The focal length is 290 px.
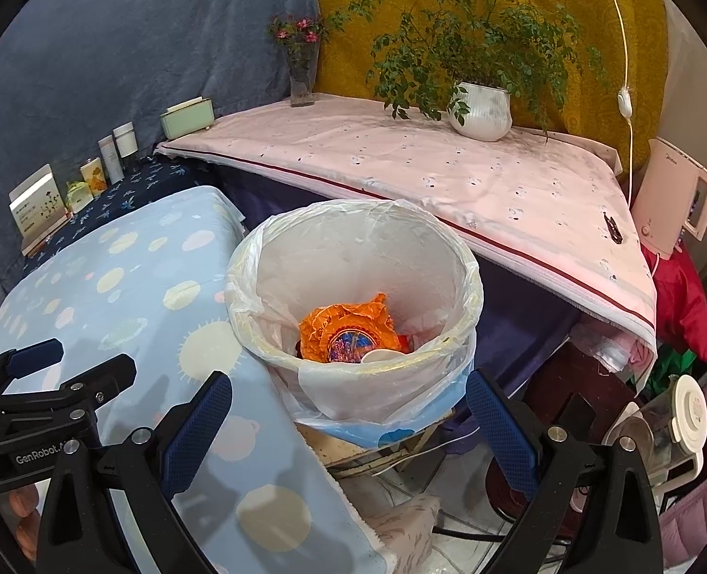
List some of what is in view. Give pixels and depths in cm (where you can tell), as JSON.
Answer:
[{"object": "trash bin", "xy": [355, 316], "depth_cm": 37.1}, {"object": "white cup", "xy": [383, 356]}, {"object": "pink-covered shelf", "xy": [442, 175], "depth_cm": 39.2}]

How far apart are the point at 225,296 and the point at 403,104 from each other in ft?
1.78

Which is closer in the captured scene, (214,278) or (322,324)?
(214,278)

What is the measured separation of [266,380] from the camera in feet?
0.69

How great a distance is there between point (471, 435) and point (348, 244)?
69.8 centimetres

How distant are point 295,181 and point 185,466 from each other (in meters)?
0.44

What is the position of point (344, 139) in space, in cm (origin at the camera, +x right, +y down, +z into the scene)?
(-1.7, -30.4, 54.5)

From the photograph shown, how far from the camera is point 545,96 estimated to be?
54.8 cm

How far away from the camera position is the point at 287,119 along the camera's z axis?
781 mm

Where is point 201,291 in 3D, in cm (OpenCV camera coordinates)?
(-15.9, 0.4, 27.8)

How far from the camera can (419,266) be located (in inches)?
14.53

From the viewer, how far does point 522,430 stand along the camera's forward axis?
6.6cm

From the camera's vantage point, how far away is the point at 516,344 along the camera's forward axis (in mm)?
535

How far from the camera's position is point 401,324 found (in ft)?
1.47

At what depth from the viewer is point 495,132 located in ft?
1.79

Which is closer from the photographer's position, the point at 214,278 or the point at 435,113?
the point at 214,278

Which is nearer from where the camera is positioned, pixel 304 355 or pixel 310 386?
pixel 310 386

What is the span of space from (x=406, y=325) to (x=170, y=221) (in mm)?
418
